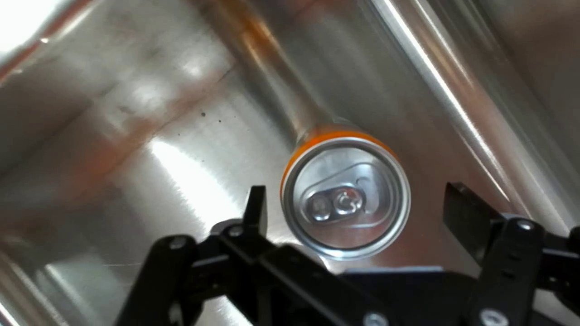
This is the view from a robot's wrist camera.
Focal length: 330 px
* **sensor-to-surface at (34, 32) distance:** 5.3 in.
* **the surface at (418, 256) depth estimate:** 9.4 in.
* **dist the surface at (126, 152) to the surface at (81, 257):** 3.4 in.
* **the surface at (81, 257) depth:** 9.5 in.
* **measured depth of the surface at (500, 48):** 8.4 in.
